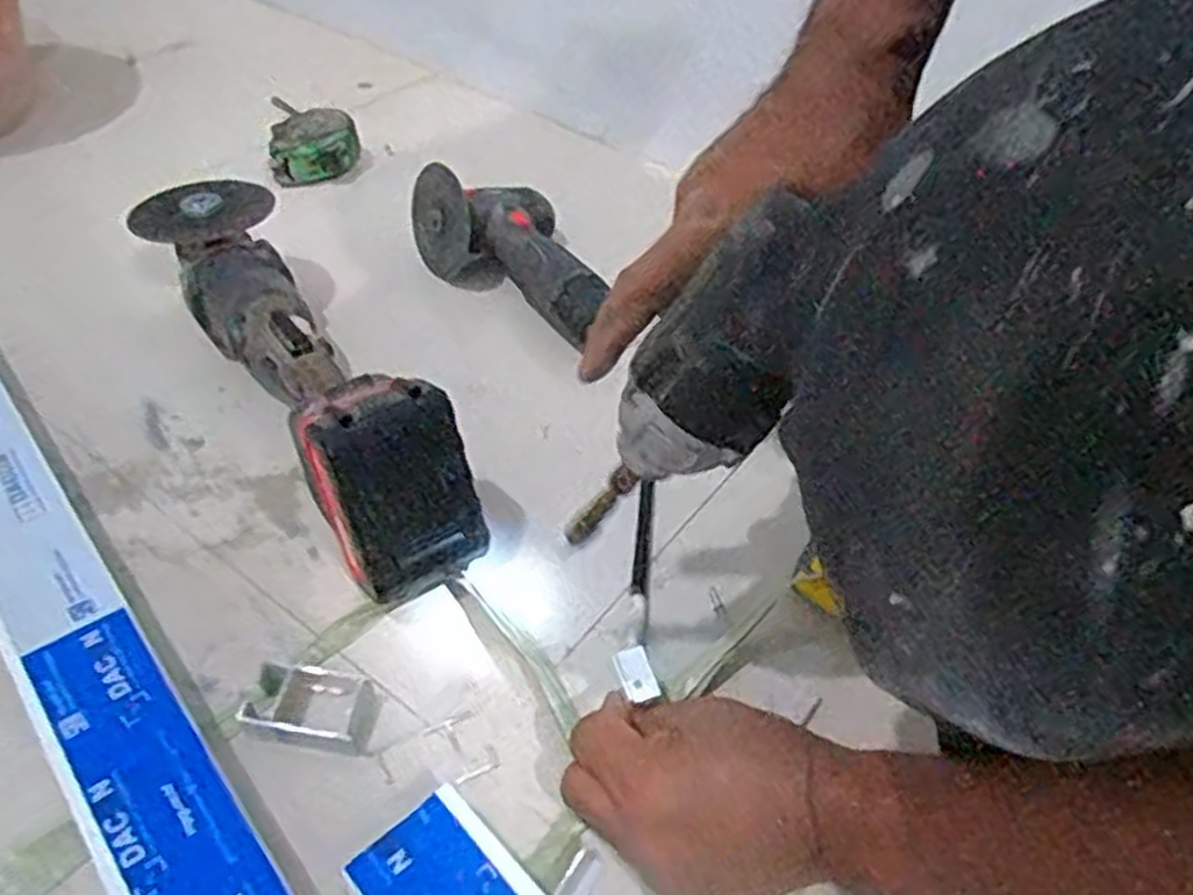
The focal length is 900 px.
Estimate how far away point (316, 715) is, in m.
0.457
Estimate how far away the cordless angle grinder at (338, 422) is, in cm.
58.4
